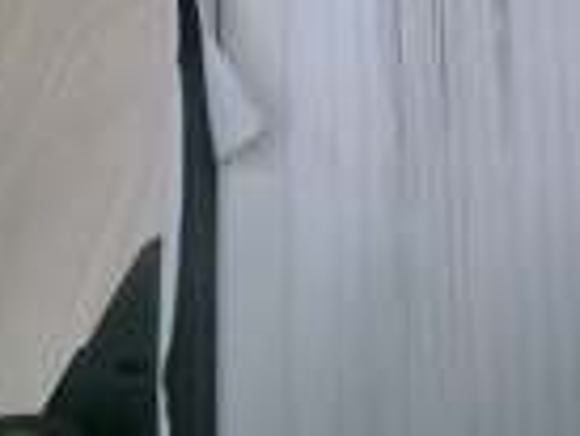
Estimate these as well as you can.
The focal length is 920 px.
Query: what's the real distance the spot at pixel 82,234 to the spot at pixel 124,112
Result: roughly 0.041 m
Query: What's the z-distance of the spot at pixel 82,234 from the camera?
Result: roughly 0.283 m
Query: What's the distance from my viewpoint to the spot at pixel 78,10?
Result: roughly 0.303 m
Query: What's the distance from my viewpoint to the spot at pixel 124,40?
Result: roughly 0.300 m
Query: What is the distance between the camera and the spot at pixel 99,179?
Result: roughly 0.288 m
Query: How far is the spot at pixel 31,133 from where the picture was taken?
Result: roughly 0.293 m
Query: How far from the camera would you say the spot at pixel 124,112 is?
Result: roughly 0.293 m
